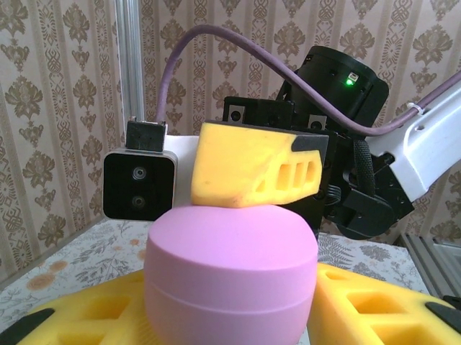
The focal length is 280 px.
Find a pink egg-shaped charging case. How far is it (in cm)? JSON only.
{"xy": [229, 272], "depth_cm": 5.2}
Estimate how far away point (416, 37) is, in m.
0.556
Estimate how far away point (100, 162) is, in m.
0.698
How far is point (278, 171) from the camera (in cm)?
9.1
